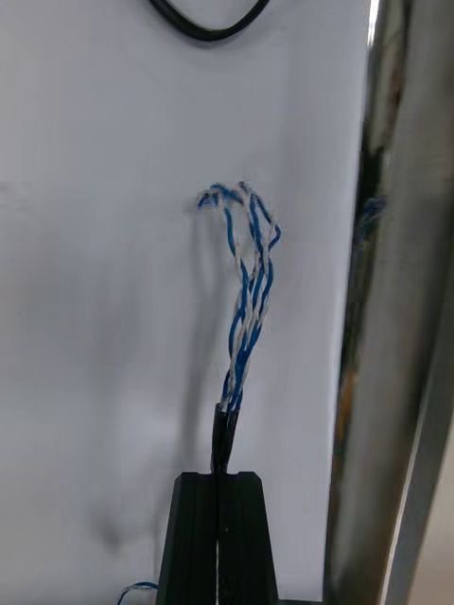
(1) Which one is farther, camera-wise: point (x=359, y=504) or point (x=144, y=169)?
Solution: point (x=359, y=504)
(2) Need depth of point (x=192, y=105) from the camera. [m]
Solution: 0.098
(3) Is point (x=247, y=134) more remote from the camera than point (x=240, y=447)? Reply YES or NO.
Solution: NO.
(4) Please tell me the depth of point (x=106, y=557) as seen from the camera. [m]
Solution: 0.135
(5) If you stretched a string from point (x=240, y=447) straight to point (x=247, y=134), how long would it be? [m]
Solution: 0.102
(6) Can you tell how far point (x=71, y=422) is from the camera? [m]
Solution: 0.118
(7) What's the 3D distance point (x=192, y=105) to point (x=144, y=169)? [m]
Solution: 0.021
